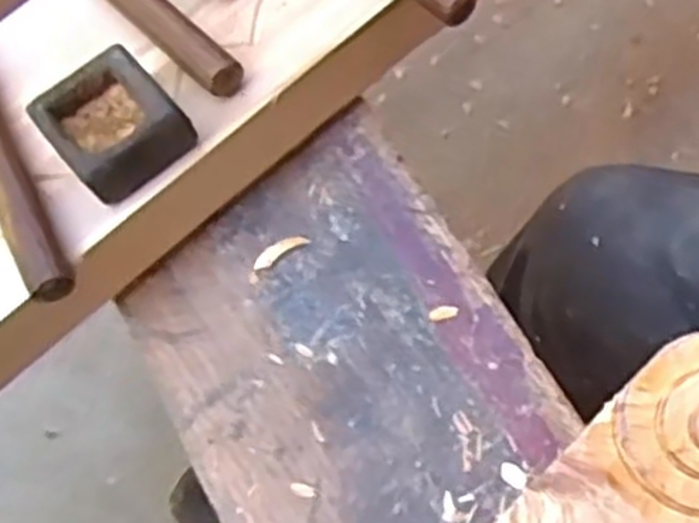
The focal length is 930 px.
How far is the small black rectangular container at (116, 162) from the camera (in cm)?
37.9
